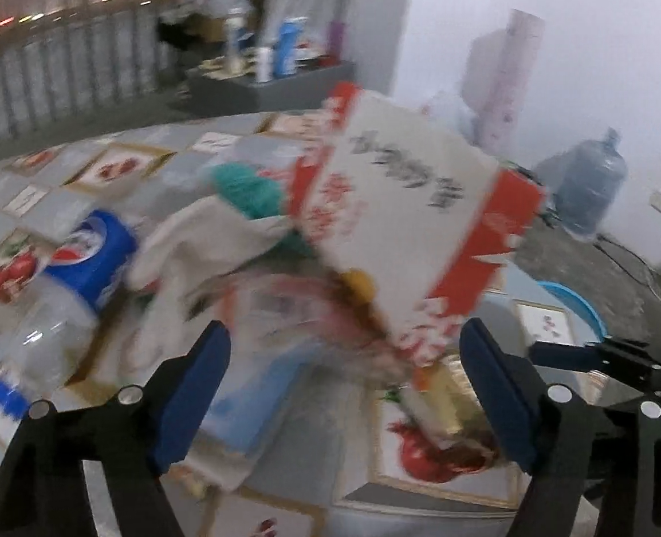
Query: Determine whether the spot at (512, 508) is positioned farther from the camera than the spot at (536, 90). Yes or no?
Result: No.
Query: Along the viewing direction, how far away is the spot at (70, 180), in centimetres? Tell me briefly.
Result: Looks like 37 cm.
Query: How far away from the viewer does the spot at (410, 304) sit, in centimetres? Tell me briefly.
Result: The camera is 21 cm from the spot at (410, 304).
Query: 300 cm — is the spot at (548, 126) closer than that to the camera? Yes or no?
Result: Yes.
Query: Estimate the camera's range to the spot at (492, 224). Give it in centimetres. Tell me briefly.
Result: I'd say 17 cm.
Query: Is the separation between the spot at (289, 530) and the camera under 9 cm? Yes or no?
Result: No.
